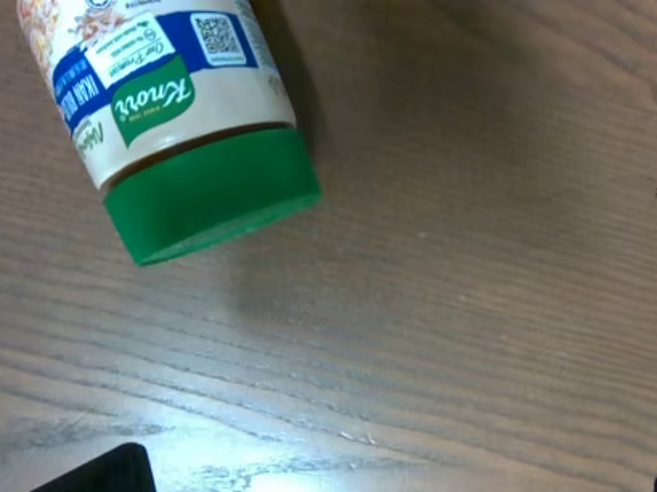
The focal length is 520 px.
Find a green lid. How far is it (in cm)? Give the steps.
Location: (216, 196)
Edges: (116, 225), (309, 161)
Apparent span = sqrt((309 - 116)**2 + (225 - 161)**2) = 203 px
Physical span ~ 6.2 cm
Depth = focal length * physical span / apparent span = 520 * 6.2 / 203 = 15.9 cm
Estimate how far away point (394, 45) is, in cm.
21.8
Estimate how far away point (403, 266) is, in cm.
22.5
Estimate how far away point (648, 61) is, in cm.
24.2
